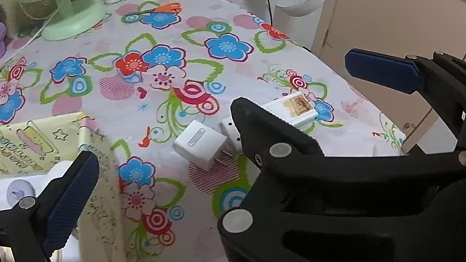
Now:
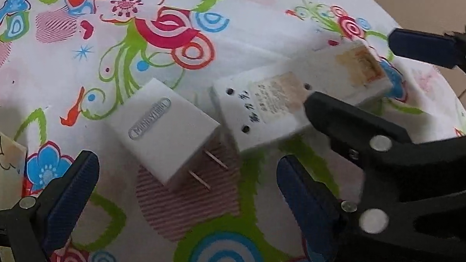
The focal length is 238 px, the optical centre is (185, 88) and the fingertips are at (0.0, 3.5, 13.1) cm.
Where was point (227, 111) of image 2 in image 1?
[229, 132]
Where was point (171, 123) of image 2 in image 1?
[206, 139]
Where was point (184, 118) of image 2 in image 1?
[211, 136]
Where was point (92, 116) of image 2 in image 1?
[158, 141]
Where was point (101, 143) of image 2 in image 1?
[168, 153]
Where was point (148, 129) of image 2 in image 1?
[196, 142]
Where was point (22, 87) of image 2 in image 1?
[104, 127]
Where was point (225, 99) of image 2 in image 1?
[228, 127]
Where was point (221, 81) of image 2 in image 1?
[224, 119]
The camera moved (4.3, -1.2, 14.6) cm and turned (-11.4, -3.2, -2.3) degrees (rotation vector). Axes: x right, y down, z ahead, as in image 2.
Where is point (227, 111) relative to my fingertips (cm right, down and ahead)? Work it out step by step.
In image 1: (229, 132)
Lens distortion: too large to triangulate
Estimated depth ≈ 12.0 cm
Right of the camera = (x - centre x) * depth / focal length = (227 - 185) * 12.0 / 238 = 2.1 cm
Down from the camera = (y - centre y) * depth / focal length = (111 - 88) * 12.0 / 238 = 1.2 cm
Offset = (right, down, depth) - fingertips = (2.1, 1.2, 12.0) - (0.0, 3.5, 13.1) = (2.1, -2.3, -1.1) cm
Between the fingers? no
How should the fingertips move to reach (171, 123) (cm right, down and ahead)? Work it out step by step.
In image 1: (206, 139)
Lens distortion: small
Without the rotation = (206, 139) rotated by (11.4, 3.2, 2.3) degrees = (218, 92)
Parallax in x = 218 - 171 = 47 px
Pixels from centre = 218 - 185 = 33 px
Depth = (focal length * move right - pixels from centre * move ahead) / parallax = (238 * 4.3 - 33 * 14.6) / 47 = (1023.4 - 481.8) / 47 = 541.6 / 47 = 11.5 cm
Right of the camera = (x - centre x) * depth / focal length = (171 - 185) * 11.5 / 238 = -0.7 cm
Down from the camera = (y - centre y) * depth / focal length = (123 - 88) * 11.5 / 238 = 1.7 cm
Offset = (right, down, depth) - fingertips = (-0.7, 1.7, 11.5) - (0.0, 3.5, 13.1) = (-0.7, -1.8, -1.6) cm
Between the fingers? no
